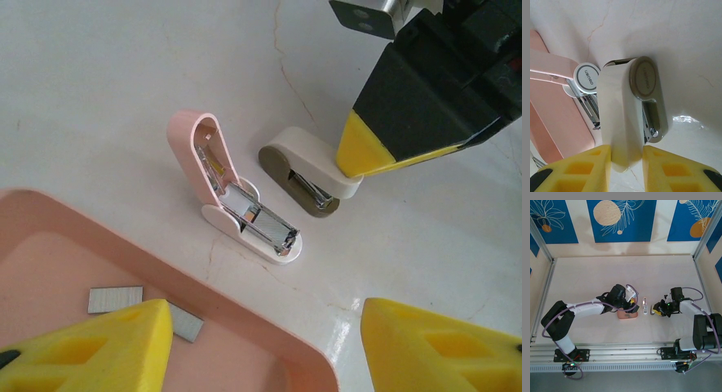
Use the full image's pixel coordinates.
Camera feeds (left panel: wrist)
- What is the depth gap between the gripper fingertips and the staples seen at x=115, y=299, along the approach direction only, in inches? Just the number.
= 2.3
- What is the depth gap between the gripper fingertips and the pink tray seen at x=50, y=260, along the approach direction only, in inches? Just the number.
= 2.6
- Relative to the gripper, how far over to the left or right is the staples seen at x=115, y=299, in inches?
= 3.1 to the left
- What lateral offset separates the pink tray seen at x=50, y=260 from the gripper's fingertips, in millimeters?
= 113 to the left
